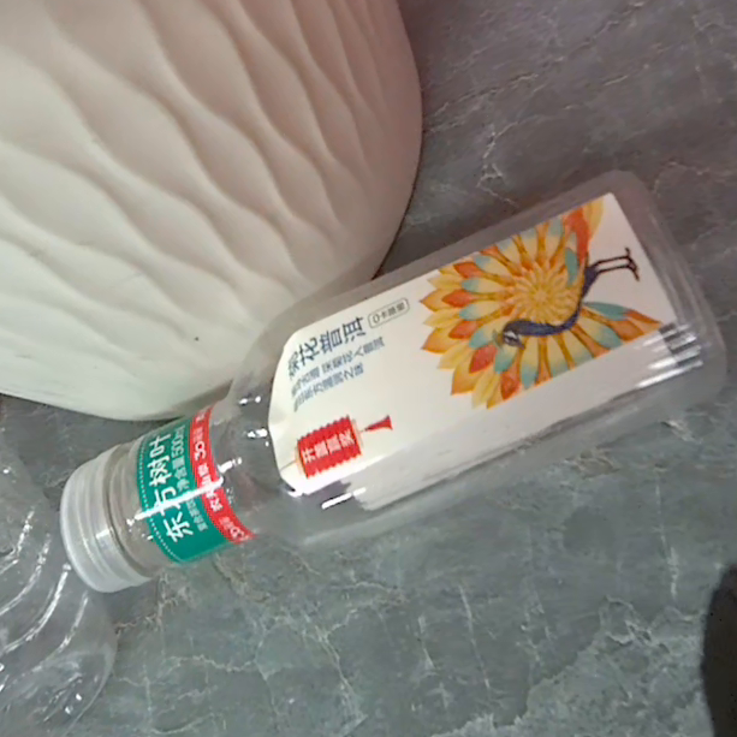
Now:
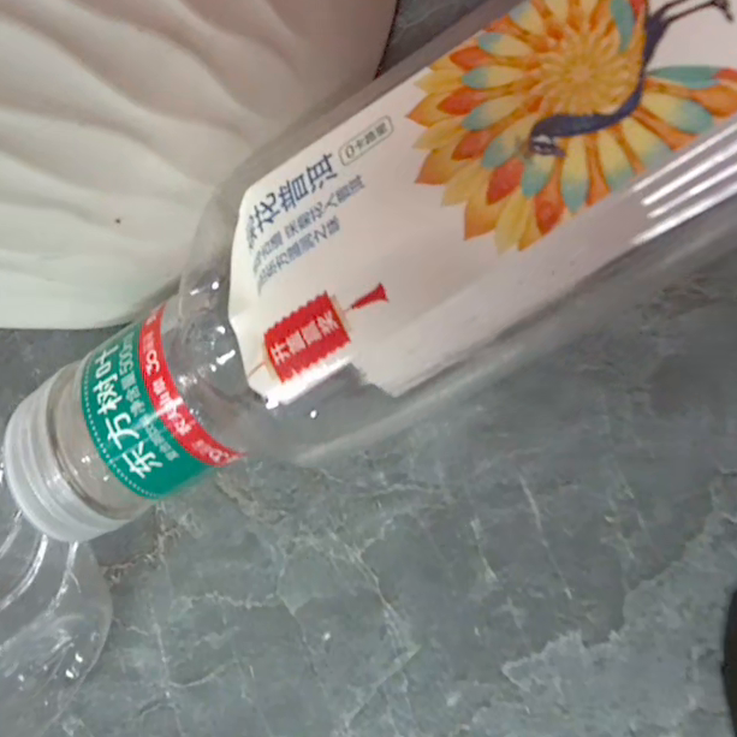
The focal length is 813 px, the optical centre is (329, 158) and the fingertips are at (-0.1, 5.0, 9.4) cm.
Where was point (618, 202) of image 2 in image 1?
[556, 386]
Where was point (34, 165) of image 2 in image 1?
[165, 293]
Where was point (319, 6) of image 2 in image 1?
[359, 207]
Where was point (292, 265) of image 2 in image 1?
[324, 393]
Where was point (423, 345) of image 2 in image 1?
[410, 467]
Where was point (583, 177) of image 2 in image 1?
[535, 365]
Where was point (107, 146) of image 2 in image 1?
[210, 286]
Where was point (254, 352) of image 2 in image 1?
[287, 453]
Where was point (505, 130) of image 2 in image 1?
[486, 324]
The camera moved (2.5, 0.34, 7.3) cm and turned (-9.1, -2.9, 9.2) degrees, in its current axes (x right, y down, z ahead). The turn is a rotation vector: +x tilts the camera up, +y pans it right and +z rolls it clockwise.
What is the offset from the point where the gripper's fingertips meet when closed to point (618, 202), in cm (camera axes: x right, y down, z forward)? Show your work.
In image 1: (556, 386)
Lens distortion: small, but non-square pixels can throw off triangulation
Depth ≈ 14.1 cm
Right of the camera = (x − centre x) × depth ÷ focal length = (618 − 329) × 14.1 ÷ 813 = 5.0 cm
Down from the camera = (y − centre y) × depth ÷ focal length = (202 − 158) × 14.1 ÷ 813 = 0.8 cm
From the fingertips = (right, down, depth) − fingertips = (5.0, 0.8, 14.1) − (-0.1, 5.0, 9.4) = (5.1, -4.2, 4.7) cm
Would the fingertips close on that exact spot? no
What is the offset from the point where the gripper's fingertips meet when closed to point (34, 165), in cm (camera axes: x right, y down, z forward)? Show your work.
In image 1: (165, 293)
Lens distortion: small
Without the rotation = (165, 293) rotated by (9.1, 2.9, -9.2) degrees = (222, 183)
Shift in x = 222 − 34 = 188 px
Pixels from centre = 222 − 329 = -107 px
Depth = (focal length × move right − pixels from centre × move ahead) ÷ shift = (813 × 2.5 − (-107) × 7.3) ÷ 188 = (2032.5 − (-781.1)) ÷ 188 = 2813.6 ÷ 188 = 15.0 cm
Right of the camera = (x − centre x) × depth ÷ focal length = (34 − 329) × 15.0 ÷ 813 = -5.4 cm
Down from the camera = (y − centre y) × depth ÷ focal length = (165 − 158) × 15.0 ÷ 813 = 0.1 cm
From the fingertips = (right, down, depth) − fingertips = (-5.4, 0.1, 15.0) − (-0.1, 5.0, 9.4) = (-5.3, -4.9, 5.6) cm
Would the fingertips close on that exact spot? no
